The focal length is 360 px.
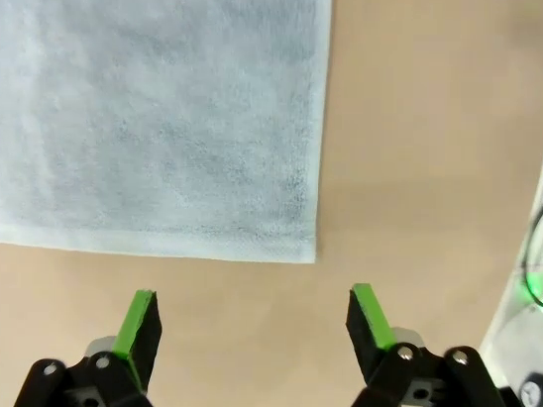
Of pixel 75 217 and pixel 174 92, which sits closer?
pixel 174 92

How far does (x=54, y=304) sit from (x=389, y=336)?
268 millimetres

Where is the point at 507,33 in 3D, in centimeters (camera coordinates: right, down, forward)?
(14.3, -10.1, 16.5)

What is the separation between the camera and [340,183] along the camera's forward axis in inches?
8.15

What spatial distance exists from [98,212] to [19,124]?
8.4cm

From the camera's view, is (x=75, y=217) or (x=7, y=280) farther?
(x=7, y=280)

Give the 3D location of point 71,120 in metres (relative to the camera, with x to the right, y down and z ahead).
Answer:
(-0.123, -0.052, 0.195)

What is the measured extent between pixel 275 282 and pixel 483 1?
22.1 centimetres

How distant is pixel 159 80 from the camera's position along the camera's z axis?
18.6 cm

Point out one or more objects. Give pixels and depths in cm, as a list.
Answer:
- towel (136,104): 19.2 cm

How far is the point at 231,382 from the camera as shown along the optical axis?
0.279 m

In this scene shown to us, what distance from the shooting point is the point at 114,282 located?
0.242 meters

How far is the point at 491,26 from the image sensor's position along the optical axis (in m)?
0.165

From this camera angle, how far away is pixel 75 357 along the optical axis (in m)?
0.281

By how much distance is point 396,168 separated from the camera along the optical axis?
202 millimetres

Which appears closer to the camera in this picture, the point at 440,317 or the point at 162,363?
the point at 440,317

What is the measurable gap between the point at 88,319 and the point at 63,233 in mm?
81

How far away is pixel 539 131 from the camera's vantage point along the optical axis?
0.187m
